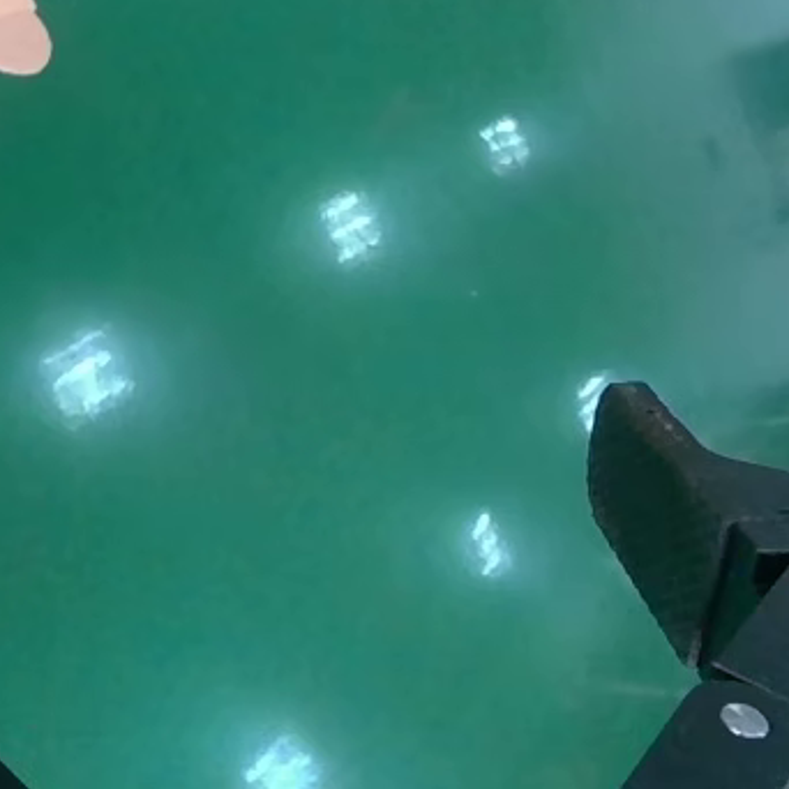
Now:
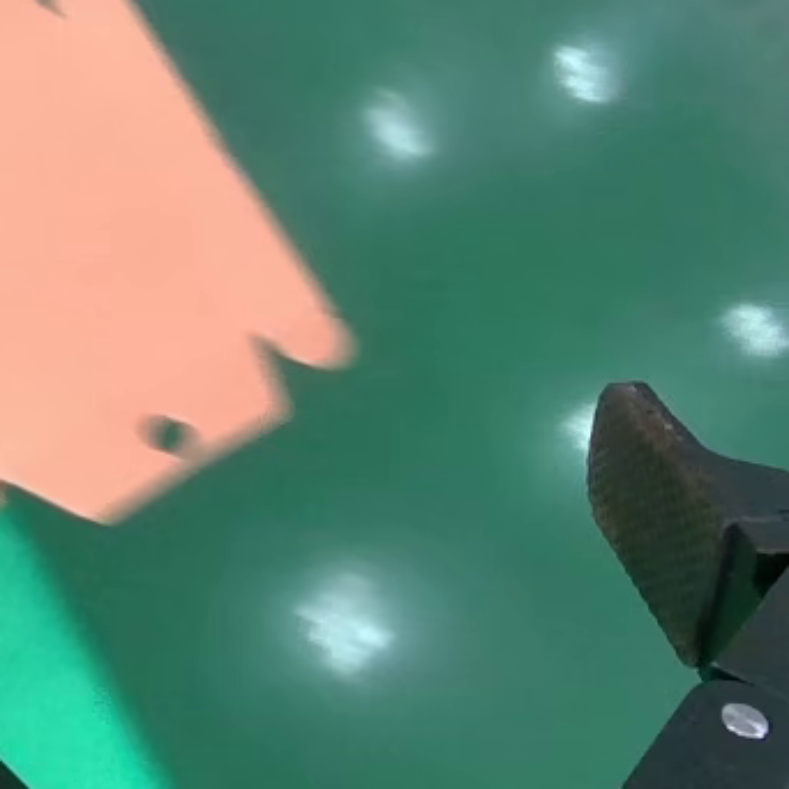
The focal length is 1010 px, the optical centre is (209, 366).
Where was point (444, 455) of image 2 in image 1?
[152, 211]
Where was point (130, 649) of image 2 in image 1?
out of view
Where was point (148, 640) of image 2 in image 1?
out of view
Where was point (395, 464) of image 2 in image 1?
[96, 212]
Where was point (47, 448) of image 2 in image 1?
out of view
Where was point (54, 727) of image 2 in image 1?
out of view
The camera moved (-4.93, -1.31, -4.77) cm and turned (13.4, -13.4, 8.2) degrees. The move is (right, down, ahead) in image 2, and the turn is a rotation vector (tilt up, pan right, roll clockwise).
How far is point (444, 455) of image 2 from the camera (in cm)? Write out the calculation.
Match in image 1: (152, 211)
Lens distortion: small
With the camera's turn undone = (152, 211) rotated by (-13.4, 13.4, -8.2) degrees = (385, 441)
Parallax in x = 385 - 444 = -59 px
Pixels from centre = 385 - 209 = 176 px
Depth = (focal length * move right - pixels from centre * move ahead) / parallax = (1010 * (-4.93) - 176 * (-4.77)) / (-59) = (-4979.3 - (-839.52)) / (-59) = -4139.78 / (-59) = 70.2 cm
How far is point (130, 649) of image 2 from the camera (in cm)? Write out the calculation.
Match in image 1: out of view, so can't triangulate
Depth by eye: about 53.3 cm
